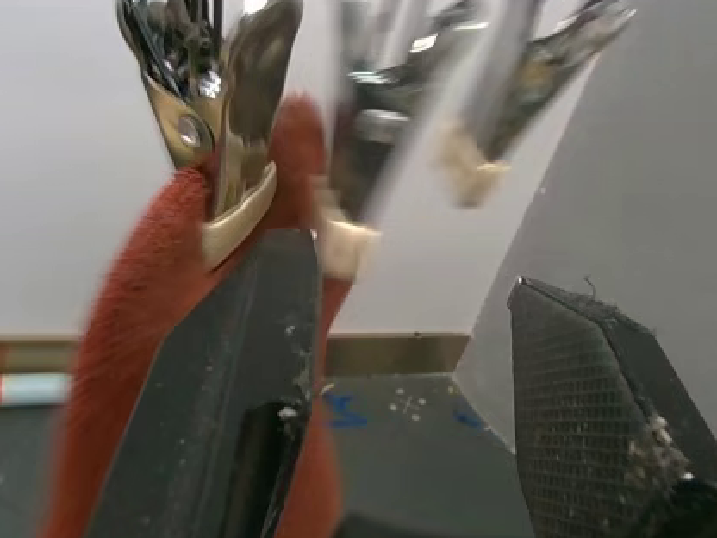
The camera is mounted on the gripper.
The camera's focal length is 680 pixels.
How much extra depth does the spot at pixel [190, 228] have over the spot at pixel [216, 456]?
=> 4.6 centimeters.
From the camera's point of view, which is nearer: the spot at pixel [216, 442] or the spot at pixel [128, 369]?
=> The spot at pixel [216, 442].
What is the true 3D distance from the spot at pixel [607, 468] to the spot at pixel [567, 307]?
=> 2.4 centimeters.
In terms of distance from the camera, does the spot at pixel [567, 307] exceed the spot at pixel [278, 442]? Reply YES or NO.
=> YES.
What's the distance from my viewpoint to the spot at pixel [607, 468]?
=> 7.3 centimeters.
